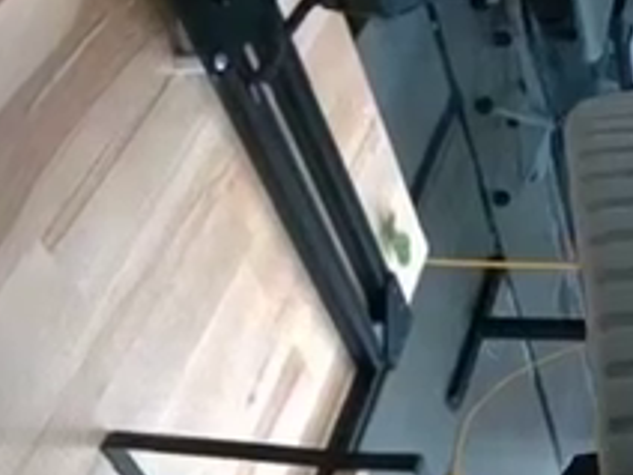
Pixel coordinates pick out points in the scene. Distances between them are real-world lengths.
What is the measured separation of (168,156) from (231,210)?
2.85 inches

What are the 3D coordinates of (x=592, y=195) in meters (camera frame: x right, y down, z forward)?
(0.026, -0.004, 0.091)

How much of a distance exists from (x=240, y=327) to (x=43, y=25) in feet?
0.760

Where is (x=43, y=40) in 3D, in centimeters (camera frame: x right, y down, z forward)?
(-12.7, -9.4, 53.7)

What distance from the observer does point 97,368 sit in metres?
0.560

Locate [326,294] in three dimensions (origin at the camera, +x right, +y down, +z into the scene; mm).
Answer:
(11, 45, 784)

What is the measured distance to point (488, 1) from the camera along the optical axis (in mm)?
3858

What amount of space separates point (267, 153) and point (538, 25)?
11.127ft

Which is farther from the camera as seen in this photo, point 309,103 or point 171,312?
point 309,103

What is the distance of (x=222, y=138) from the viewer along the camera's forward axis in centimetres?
67.2

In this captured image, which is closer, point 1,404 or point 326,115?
point 1,404

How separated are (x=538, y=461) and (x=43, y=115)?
4.158 meters

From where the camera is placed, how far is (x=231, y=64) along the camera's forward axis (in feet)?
2.090

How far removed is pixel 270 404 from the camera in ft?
2.341

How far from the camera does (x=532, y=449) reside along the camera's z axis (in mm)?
4298

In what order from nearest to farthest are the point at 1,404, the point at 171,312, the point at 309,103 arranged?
the point at 1,404 < the point at 171,312 < the point at 309,103

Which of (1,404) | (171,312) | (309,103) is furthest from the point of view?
(309,103)

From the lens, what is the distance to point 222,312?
2.183 feet

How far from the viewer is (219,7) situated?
624 mm

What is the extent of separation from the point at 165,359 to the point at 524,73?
3612mm

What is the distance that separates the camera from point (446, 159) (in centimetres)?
355.8

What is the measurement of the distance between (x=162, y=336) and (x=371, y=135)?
1.097ft
